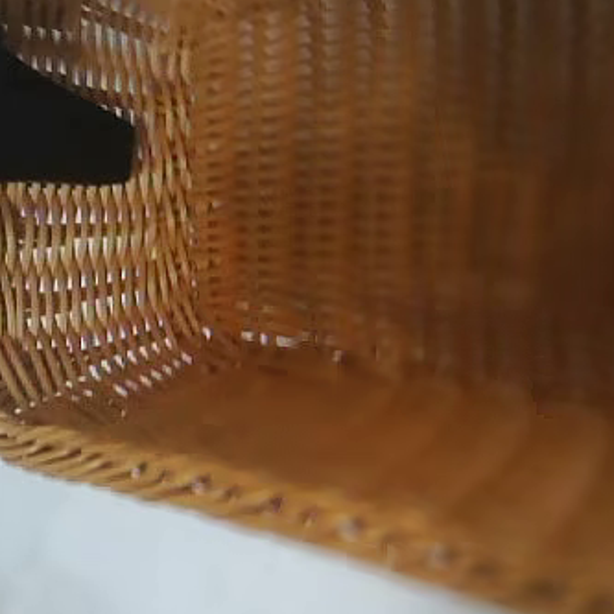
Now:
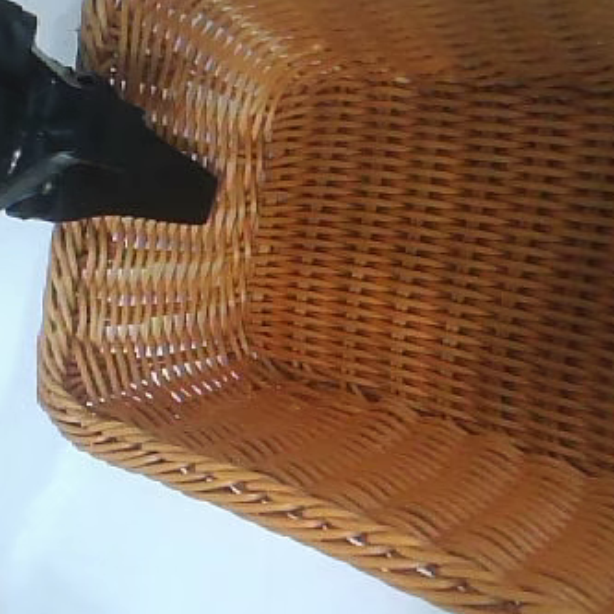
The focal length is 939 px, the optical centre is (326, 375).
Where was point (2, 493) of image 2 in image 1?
[4, 486]
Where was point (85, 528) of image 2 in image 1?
[86, 520]
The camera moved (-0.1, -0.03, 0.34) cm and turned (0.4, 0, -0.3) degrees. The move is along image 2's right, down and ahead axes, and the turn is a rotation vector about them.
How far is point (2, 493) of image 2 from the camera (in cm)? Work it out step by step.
Match in image 1: (4, 486)
Lens distortion: small
Without the rotation = (4, 486) rotated by (-0.4, 0, 0.3) degrees = (3, 491)
Disparity in y = 491 − 493 = -2 px, too small to triangulate
Depth by eye ≈ 52.5 cm
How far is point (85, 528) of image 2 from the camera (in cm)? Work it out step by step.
Match in image 1: (86, 520)
Lens distortion: small
Without the rotation = (86, 520) rotated by (-0.4, 0, 0.3) degrees = (85, 525)
Disparity in y = 525 − 528 = -3 px, too small to triangulate
Depth by eye ≈ 47.8 cm
